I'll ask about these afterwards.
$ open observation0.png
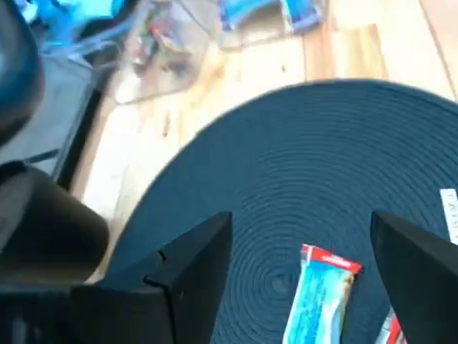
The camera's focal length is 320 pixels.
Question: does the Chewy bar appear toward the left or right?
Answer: Right.

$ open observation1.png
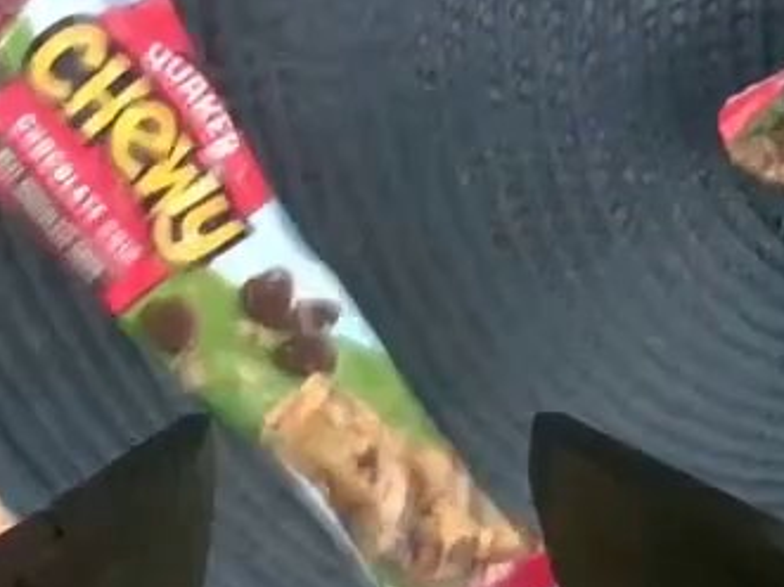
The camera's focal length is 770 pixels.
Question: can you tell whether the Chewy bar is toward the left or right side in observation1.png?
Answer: Left.

